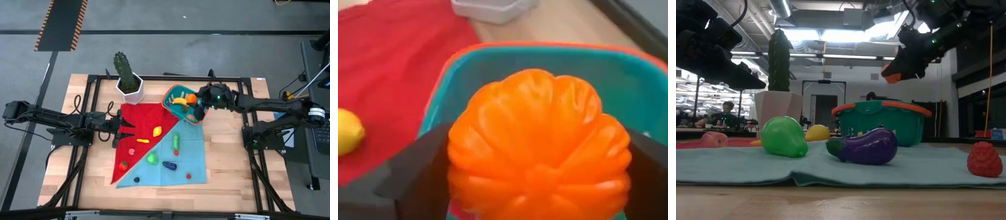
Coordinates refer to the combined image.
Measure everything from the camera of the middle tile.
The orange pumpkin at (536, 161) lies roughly 0.025 metres from the fingertips.
